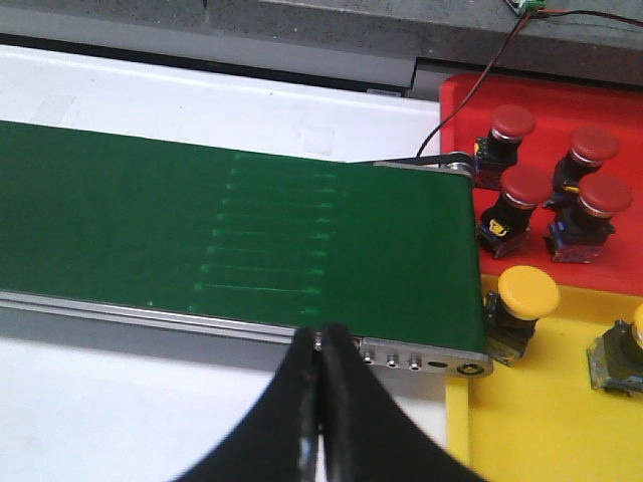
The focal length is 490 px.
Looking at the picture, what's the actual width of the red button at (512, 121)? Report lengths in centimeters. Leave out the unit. 3.5
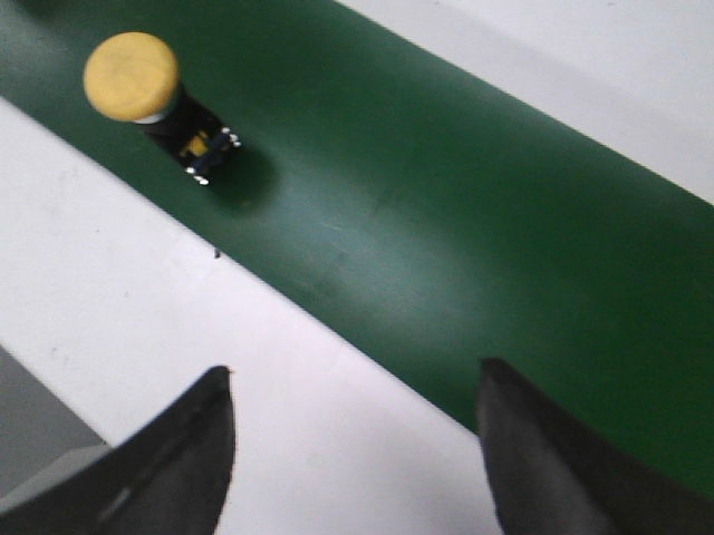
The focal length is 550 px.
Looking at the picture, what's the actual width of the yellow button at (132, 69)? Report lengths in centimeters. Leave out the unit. 3.5
